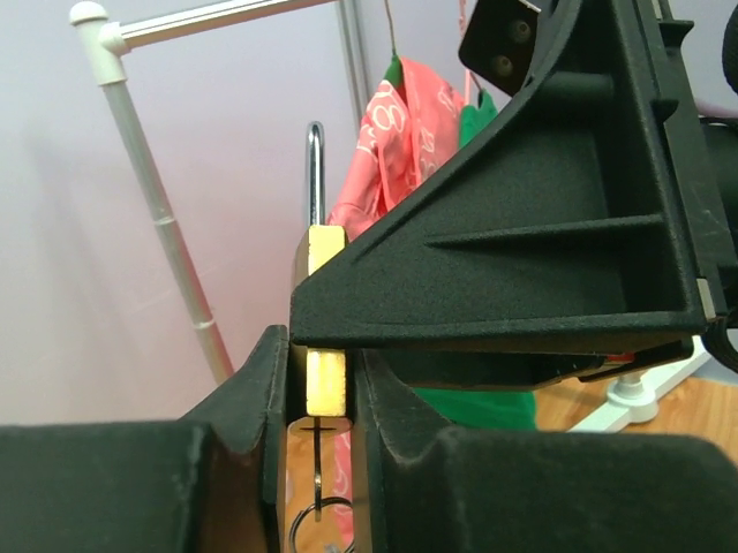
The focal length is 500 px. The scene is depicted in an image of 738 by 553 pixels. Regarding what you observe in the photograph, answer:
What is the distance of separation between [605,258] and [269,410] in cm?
8.1

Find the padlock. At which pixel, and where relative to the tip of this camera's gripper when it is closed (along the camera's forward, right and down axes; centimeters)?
(324, 248), offset (-3.2, 0.2, -2.7)

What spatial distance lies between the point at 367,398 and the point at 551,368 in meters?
0.09

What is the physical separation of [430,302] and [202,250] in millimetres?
635

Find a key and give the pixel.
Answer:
(315, 461)

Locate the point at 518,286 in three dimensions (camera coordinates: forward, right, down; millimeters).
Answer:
(111, 32, 2)

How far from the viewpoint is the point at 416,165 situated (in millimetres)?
453

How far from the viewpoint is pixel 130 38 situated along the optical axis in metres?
0.40

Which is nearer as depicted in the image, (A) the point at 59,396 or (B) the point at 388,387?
(B) the point at 388,387

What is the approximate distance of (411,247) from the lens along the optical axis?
0.365 feet

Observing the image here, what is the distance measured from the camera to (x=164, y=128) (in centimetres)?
61.7

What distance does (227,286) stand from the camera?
0.73 m

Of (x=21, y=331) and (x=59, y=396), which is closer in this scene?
(x=21, y=331)

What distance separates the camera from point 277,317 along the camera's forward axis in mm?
823

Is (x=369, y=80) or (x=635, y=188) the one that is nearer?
(x=635, y=188)

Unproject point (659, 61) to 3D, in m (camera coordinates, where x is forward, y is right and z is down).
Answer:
(0.118, 0.066, -0.049)

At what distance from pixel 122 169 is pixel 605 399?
69.2 cm

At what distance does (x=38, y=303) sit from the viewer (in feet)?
1.74

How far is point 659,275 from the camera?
105 millimetres
